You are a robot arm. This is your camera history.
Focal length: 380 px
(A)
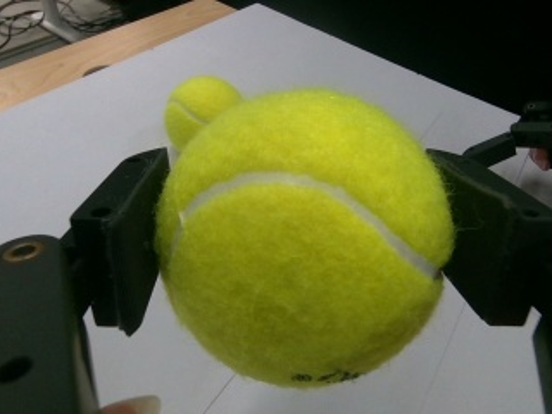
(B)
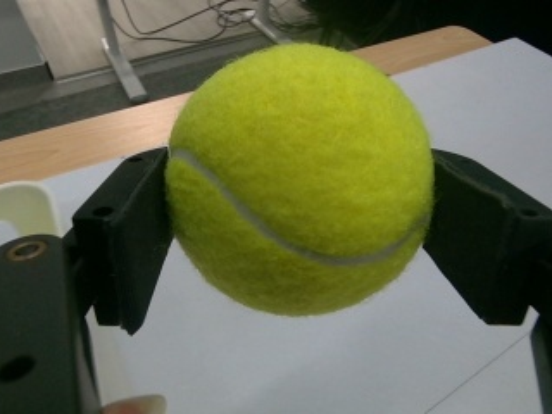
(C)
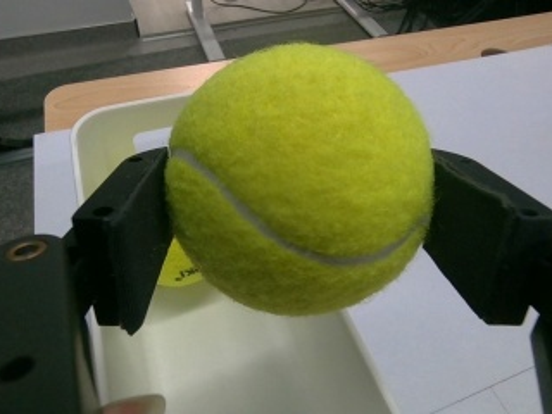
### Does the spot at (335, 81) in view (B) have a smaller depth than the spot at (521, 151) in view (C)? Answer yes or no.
Yes.

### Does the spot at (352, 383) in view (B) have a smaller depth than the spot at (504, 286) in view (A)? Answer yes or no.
No.

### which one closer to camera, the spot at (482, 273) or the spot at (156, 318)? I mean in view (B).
spot at (482, 273)

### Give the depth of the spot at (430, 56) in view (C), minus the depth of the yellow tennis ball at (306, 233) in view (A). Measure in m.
0.415

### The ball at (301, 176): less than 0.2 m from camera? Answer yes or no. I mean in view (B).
Yes.

